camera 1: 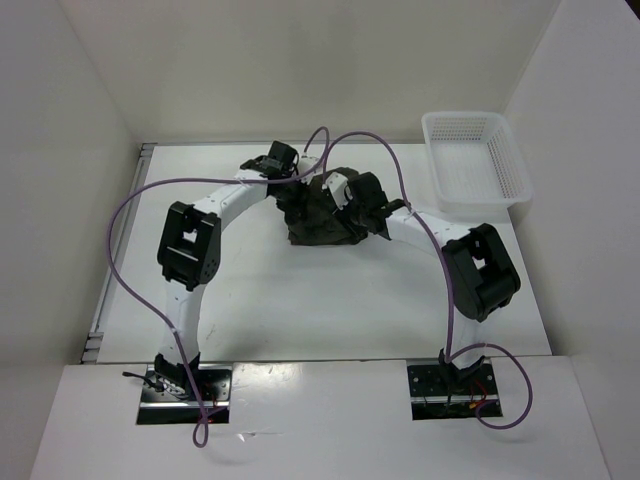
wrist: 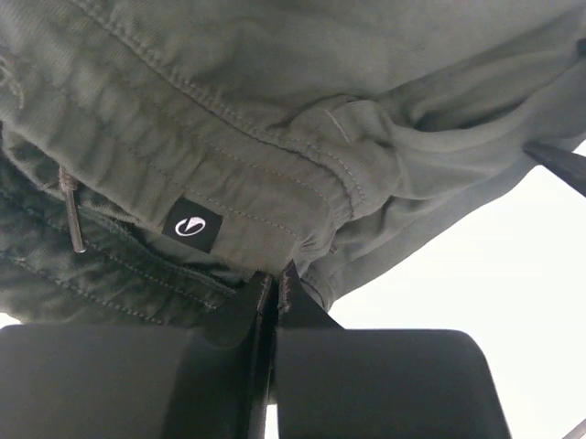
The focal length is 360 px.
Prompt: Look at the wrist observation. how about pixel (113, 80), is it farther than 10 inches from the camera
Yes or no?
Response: no

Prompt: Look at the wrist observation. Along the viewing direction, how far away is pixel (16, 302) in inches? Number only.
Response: 5.2

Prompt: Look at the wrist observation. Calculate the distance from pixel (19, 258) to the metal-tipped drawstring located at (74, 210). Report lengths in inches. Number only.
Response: 1.1

